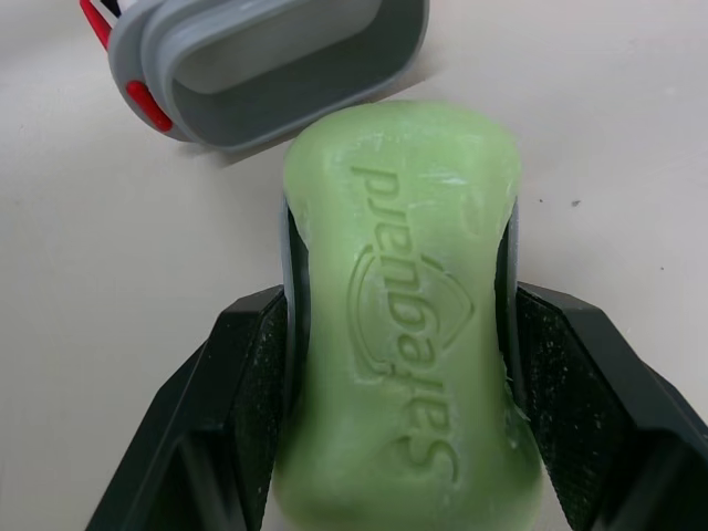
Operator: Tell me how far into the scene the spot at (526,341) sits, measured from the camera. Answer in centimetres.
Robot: 8.1 cm.
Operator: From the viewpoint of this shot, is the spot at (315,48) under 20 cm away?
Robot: Yes.
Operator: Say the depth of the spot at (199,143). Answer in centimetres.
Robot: 10.9 cm.
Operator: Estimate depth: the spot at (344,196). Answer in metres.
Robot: 0.082 m.
